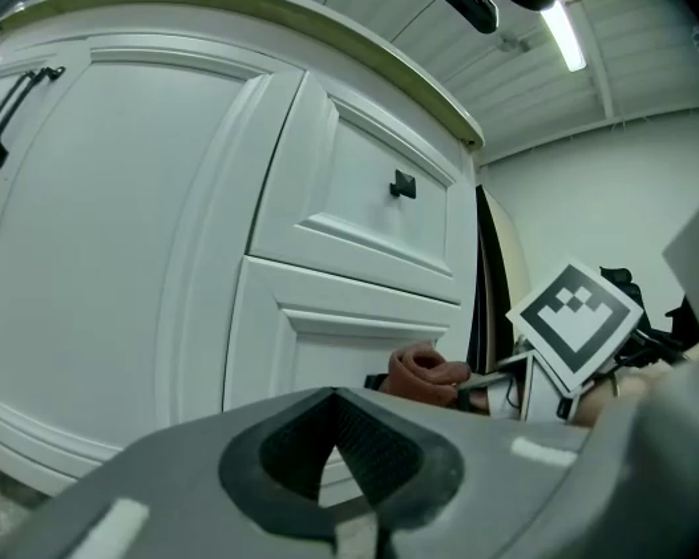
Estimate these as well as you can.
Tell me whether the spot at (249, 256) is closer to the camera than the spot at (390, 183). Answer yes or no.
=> yes
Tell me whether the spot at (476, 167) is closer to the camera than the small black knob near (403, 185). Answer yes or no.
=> no
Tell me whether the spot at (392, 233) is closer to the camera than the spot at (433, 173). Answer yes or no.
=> yes
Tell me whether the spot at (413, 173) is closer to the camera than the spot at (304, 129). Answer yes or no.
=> no
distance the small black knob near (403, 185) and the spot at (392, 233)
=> 5.6 centimetres
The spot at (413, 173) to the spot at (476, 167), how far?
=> I get 316.1 centimetres.
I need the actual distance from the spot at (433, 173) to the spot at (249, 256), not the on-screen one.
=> Best guess: 28.0 centimetres.
